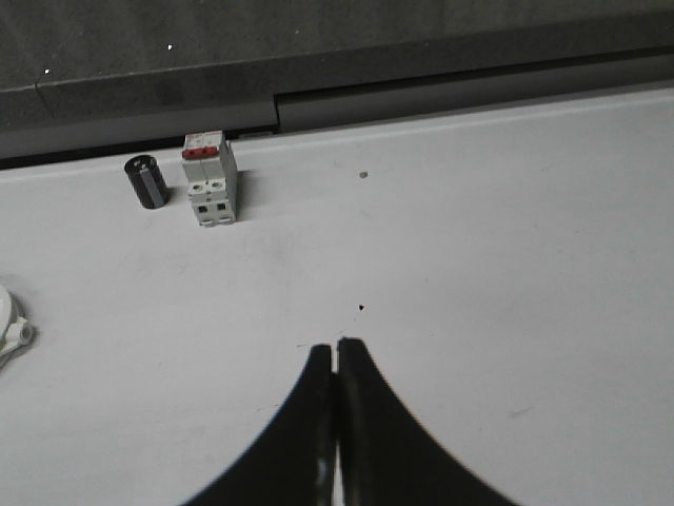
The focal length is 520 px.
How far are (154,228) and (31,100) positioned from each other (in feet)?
0.592

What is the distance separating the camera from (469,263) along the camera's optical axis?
43.8cm

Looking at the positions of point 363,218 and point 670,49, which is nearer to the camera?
point 363,218

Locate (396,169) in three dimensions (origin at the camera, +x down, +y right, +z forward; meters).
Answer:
(-0.074, 0.065, 0.532)

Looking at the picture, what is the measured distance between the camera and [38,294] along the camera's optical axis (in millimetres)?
457

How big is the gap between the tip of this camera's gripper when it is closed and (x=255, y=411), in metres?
0.268

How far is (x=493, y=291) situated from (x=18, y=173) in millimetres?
519

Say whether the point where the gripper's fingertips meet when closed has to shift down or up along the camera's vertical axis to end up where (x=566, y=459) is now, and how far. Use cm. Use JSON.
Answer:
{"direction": "down", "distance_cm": 10.3}

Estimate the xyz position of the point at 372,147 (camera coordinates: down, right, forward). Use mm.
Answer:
(-101, 42, 561)

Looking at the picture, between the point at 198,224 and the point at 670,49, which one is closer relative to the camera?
the point at 198,224

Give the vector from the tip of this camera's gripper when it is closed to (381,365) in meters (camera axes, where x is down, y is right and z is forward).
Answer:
(0.059, 0.032, 0.263)

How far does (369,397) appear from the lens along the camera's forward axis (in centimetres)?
8.7

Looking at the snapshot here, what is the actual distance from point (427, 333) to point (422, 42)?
0.291 metres

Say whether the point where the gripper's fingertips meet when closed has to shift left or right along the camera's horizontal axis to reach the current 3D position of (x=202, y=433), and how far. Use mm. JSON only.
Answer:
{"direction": "left", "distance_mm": 92}

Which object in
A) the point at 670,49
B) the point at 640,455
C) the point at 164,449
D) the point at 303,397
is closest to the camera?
the point at 303,397

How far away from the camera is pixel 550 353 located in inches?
14.69

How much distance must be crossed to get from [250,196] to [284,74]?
0.421 feet

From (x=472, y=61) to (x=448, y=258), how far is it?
0.725ft

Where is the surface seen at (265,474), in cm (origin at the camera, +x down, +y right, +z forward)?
(3.0, -0.9, 6.7)

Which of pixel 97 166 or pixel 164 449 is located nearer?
pixel 164 449

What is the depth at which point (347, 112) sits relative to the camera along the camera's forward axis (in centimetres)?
58.2

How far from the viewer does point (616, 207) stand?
46.7 cm

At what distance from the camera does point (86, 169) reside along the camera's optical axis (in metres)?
0.576

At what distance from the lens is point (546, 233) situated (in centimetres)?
45.4

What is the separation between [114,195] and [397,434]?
1.731 ft

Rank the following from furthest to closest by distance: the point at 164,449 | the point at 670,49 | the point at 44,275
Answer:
1. the point at 670,49
2. the point at 44,275
3. the point at 164,449

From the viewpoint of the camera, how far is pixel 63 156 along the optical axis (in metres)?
0.592
